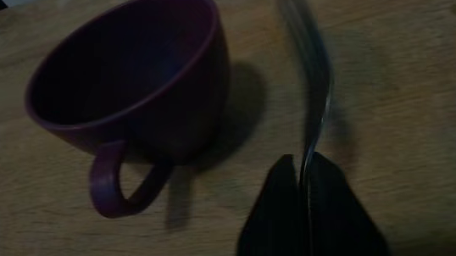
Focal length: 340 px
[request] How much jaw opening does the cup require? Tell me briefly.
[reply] Somewhere near 8.1 centimetres.
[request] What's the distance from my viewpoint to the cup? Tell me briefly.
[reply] Roughly 20.7 centimetres from the viewpoint.
